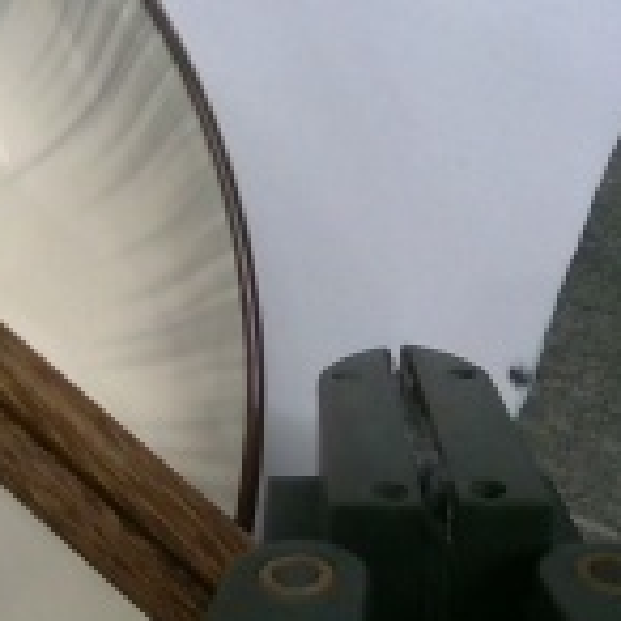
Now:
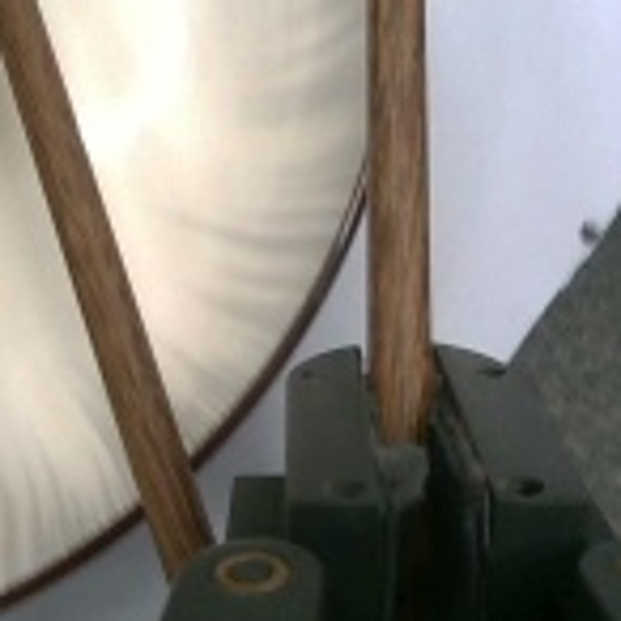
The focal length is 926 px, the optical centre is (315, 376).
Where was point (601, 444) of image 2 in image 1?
[583, 413]
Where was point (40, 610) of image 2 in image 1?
out of view
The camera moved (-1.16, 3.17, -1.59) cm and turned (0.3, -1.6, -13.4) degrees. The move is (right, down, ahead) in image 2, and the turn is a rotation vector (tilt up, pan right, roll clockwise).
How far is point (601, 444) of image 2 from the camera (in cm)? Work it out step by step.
In image 1: (583, 413)
Lens distortion: small
Corrected for the turn = (583, 413) rotated by (-0.3, 1.6, 13.4) degrees = (595, 483)
Disparity in y = 483 - 444 = 39 px
Pixels from centre = 483 - 376 = 107 px
Depth = (focal length * move down - pixels from centre * move ahead) / disparity = (926 * 3.17 - 107 * (-1.59)) / 39 = (2935.42 - (-170.13)) / 39 = 3105.55 / 39 = 79.6 cm
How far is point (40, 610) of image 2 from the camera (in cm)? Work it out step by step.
In image 1: out of view, so can't triangulate
Depth ≈ 14.7 cm
